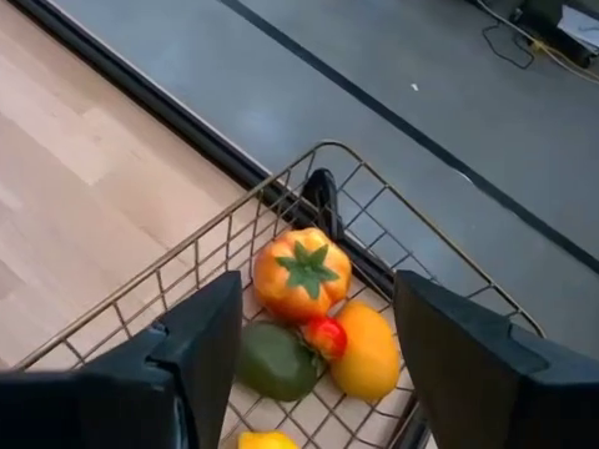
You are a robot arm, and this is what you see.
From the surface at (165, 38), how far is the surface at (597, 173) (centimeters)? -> 204.3 centimeters
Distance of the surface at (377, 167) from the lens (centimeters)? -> 158.6 centimeters
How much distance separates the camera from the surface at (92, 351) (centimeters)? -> 30.5 centimeters
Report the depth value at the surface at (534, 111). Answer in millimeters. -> 2064 millimeters
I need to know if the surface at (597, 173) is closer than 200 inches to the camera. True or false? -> True
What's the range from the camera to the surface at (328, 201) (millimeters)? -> 392 millimeters
